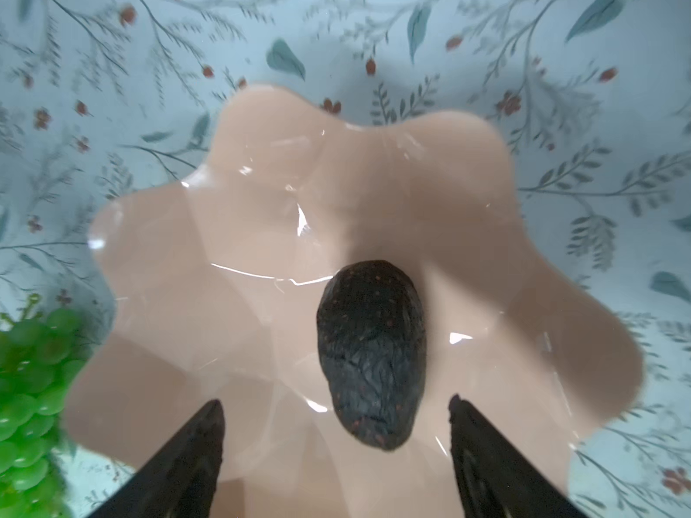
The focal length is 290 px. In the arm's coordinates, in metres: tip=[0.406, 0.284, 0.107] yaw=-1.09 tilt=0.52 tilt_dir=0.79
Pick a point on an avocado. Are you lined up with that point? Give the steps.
Avocado: pixel (371, 353)
Going straight down, the gripper lands at: (356, 377)
Offset right in the image ≈ 0.006 m
Offset up in the image ≈ 0.011 m
Image right, in the arm's axes = (cos(yaw), sin(yaw)) = (cos(-1.09), sin(-1.09)) = (0.462, -0.887)
Image up, in the arm's axes = (-sin(yaw), cos(yaw)) = (0.887, 0.462)
Move = offset right × image right + offset up × image up = 0.006 × (0.462, -0.887) + 0.011 × (0.887, 0.462) = (0.013, 0.000) m
New position = tip + move = (0.406, 0.284) + (0.013, 0.000) = (0.419, 0.284) m
Distance to move = √(0.013² + 0.000²) = 0.013 m
Lined up (within 0.02 m)? 0.013 < 0.02, so yes
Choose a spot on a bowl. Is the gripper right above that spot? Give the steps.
Bowl: pixel (152, 248)
Going straight down, the gripper lands at: (356, 377)
Offset right in the image ≈ -0.104 m
Offset up in the image ≈ 0.053 m
Image right, in the arm's axes = (cos(yaw), sin(yaw)) = (cos(-1.09), sin(-1.09)) = (0.462, -0.887)
Image up, in the arm's axes = (-sin(yaw), cos(yaw)) = (0.887, 0.462)
Move = offset right × image right + offset up × image up = -0.104 × (0.462, -0.887) + 0.053 × (0.887, 0.462) = (-0.001, 0.117) m
New position = tip + move = (0.406, 0.284) + (-0.001, 0.117) = (0.405, 0.401) m
Distance to move = √((-0.001)² + 0.117²) = 0.117 m
Lined up (within 0.02 m)? 0.117 ≥ 0.02, so no
